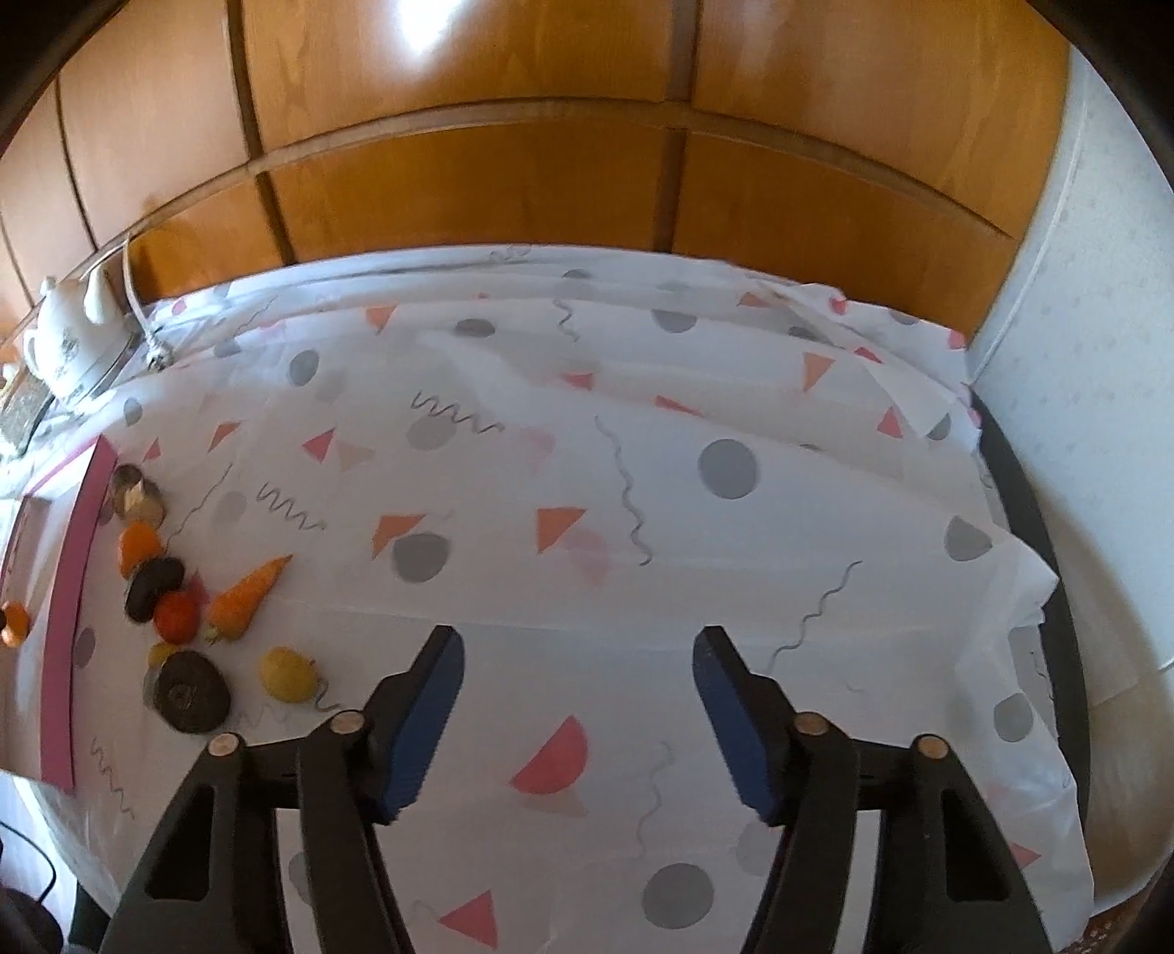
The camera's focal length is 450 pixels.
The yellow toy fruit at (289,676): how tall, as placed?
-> 2.0cm
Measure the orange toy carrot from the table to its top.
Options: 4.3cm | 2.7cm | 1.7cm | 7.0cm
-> 1.7cm
